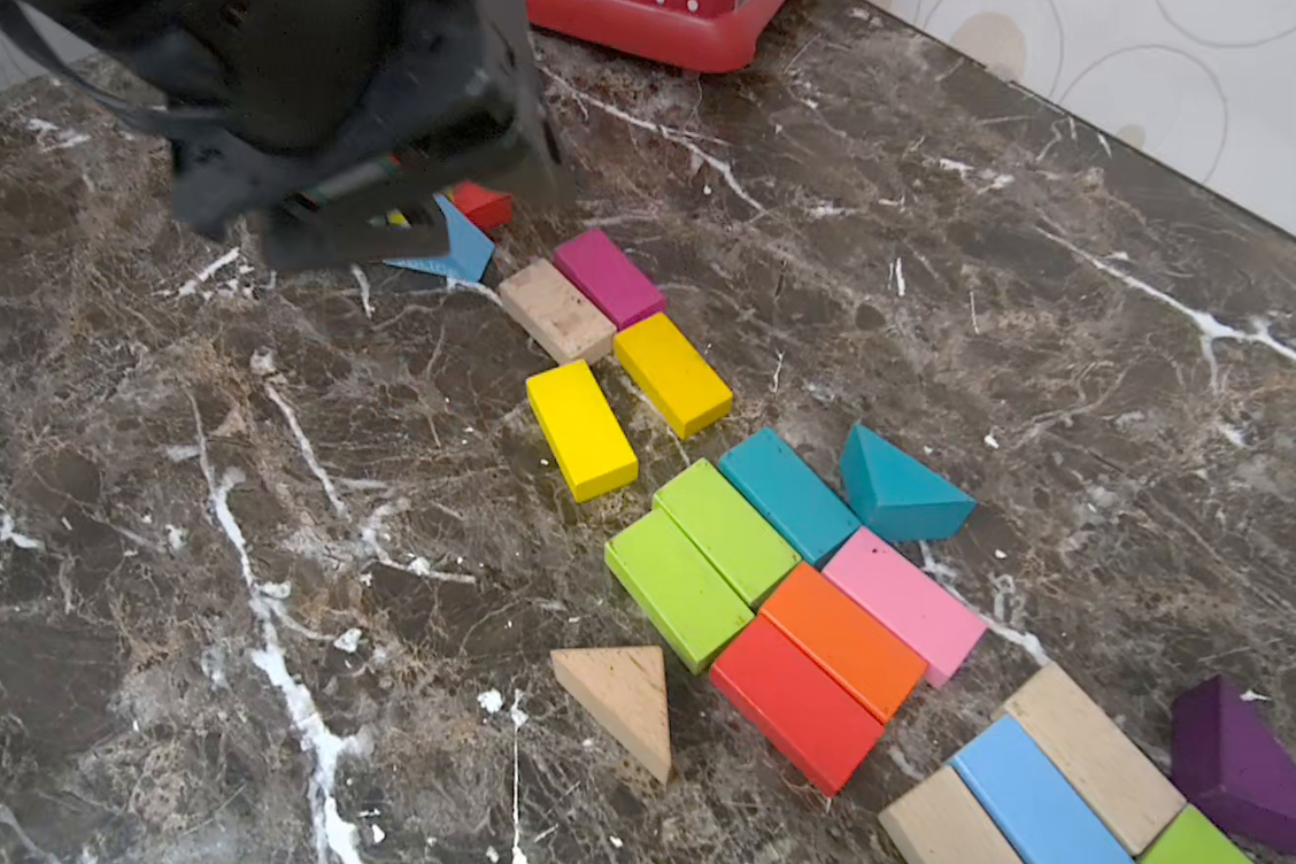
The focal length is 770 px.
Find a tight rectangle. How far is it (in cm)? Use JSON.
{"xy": [796, 701], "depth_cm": 28.5}
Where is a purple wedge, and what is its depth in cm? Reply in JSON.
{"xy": [1247, 773], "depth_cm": 26.1}
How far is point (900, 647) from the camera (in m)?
0.295
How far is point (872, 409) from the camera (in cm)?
37.2
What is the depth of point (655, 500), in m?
0.328
